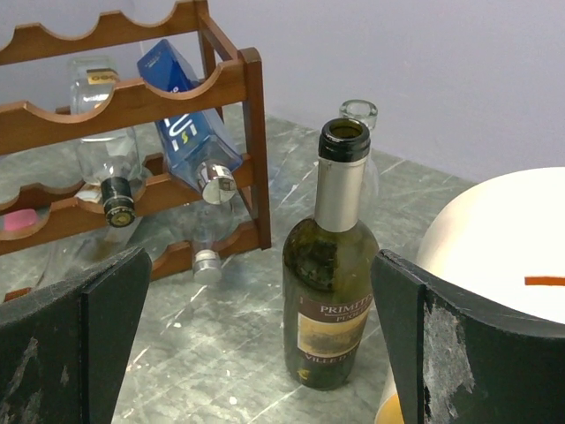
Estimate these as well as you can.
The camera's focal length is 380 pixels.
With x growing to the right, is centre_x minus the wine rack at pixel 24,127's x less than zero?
no
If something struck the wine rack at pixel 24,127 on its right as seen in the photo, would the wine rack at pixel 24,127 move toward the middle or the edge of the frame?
the edge
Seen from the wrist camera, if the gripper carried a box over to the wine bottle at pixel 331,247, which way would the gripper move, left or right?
right
